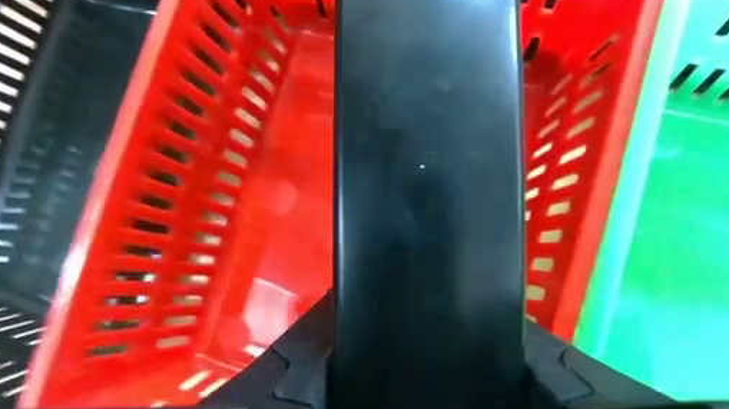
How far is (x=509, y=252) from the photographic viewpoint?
65mm

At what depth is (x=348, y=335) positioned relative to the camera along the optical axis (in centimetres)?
6.6

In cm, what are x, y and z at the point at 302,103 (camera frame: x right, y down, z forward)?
(-2.2, -3.5, 16.6)

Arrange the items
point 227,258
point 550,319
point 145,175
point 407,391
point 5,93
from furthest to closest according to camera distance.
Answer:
point 5,93 > point 227,258 > point 145,175 > point 550,319 > point 407,391

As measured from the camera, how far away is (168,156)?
0.13 m

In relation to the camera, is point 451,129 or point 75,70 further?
point 75,70

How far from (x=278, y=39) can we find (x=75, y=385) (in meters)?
0.12

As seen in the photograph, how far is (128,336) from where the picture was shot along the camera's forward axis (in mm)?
126

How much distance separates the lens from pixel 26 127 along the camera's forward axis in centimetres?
19.1

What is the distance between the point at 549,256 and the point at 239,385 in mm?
76

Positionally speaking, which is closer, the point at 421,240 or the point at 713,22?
the point at 421,240

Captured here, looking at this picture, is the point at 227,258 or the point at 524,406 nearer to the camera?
the point at 524,406

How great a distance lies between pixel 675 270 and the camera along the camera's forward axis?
0.14 metres

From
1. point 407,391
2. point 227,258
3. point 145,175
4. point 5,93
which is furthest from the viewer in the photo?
point 5,93

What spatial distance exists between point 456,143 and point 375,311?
2.6 cm

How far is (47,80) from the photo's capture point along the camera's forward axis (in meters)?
0.19

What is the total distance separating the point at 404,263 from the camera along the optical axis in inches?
2.58

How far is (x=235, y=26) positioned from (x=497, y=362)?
120mm

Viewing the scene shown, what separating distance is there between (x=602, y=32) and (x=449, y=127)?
0.08 meters

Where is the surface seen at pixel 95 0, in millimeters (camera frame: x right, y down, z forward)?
(-110, -83, 193)

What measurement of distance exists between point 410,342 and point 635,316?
0.11 m

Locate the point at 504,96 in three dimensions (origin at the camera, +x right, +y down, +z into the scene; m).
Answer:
(0.019, -0.015, 0.065)

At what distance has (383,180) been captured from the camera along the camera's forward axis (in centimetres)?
6.6
